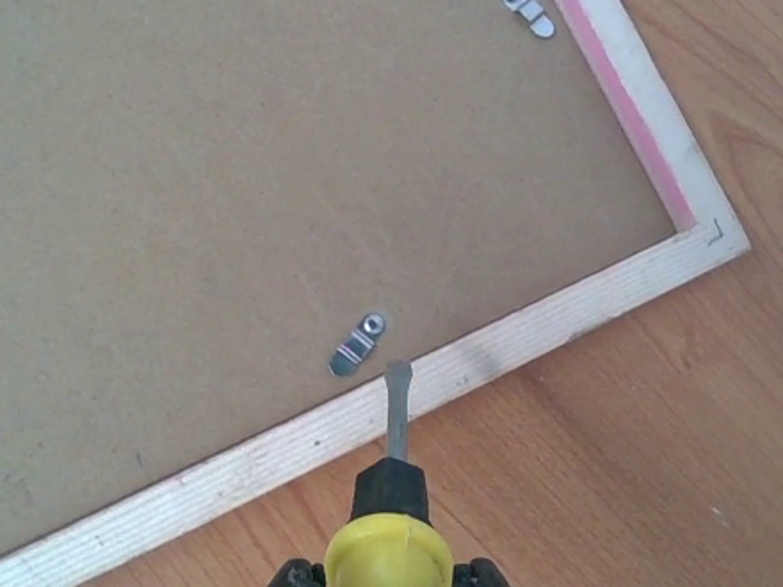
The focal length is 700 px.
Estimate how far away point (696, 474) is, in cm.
23.3
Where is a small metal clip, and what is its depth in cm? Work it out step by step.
Pixel: (365, 335)
Edge pixels: (335, 375), (380, 316)
Apparent size = √((380 − 335)² + (375 − 316)²) = 74 px
Actual size ≈ 2.4 cm
Distance from the camera = focal length × actual size / apparent size = 700 × 2.4 / 74 = 22.7 cm
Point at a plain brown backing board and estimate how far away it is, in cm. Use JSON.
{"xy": [123, 166], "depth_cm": 21.4}
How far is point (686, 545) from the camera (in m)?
0.229
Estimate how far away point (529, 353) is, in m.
0.228
